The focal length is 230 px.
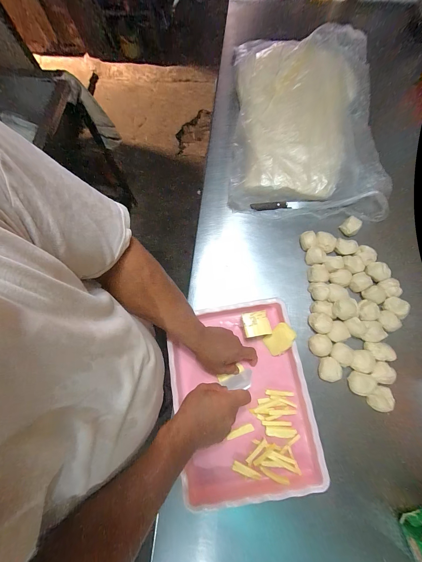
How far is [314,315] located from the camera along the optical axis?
518 mm

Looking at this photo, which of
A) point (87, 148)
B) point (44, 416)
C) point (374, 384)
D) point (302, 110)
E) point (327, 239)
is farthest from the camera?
point (87, 148)

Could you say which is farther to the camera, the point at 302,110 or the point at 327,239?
the point at 302,110

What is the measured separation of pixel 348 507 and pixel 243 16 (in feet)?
4.745

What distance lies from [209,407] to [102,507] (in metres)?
0.176

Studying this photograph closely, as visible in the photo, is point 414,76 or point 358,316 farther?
point 414,76

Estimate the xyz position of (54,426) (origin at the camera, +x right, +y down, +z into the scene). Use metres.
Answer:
(-0.135, 0.125, 0.194)

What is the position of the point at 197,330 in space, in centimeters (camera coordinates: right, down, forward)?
(-2.6, 9.2, 41.9)

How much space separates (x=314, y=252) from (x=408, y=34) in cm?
68.9

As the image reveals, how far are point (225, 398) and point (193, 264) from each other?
32.3 cm

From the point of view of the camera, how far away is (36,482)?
177mm

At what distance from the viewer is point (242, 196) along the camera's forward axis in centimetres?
58.4

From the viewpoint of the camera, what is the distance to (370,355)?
0.486 m

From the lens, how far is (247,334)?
49.0 cm

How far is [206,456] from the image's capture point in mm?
473

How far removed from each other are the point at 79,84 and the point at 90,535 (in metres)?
1.215

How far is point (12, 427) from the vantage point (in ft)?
0.507

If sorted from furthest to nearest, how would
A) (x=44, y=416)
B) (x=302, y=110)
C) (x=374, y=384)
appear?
(x=302, y=110) > (x=374, y=384) > (x=44, y=416)

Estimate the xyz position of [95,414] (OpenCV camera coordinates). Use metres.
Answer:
(-0.124, 0.143, 0.243)

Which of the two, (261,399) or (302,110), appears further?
(302,110)

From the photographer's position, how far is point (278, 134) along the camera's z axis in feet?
1.995

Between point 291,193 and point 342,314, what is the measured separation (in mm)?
323

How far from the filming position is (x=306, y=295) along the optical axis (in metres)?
0.547
